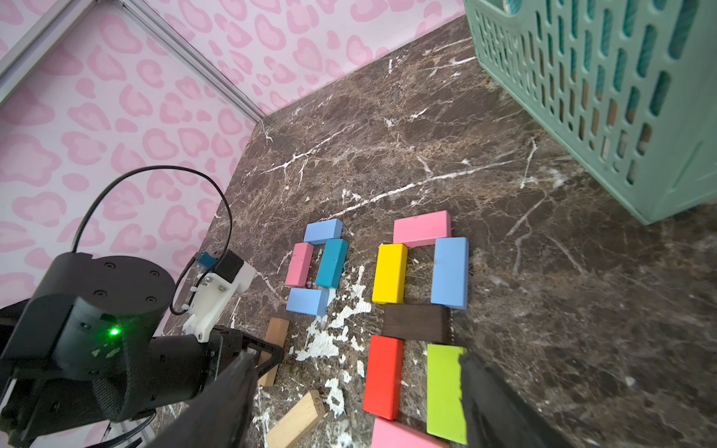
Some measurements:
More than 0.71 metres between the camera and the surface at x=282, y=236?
Nope.
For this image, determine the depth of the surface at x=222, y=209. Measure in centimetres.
65.5 centimetres.
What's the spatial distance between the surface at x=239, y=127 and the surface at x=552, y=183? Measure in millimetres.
That's roughly 803 millimetres.
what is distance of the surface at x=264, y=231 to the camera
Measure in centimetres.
Approximately 48.9 centimetres.
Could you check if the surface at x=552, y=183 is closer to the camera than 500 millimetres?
Yep.
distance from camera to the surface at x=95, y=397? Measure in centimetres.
It's 18.6 centimetres away.
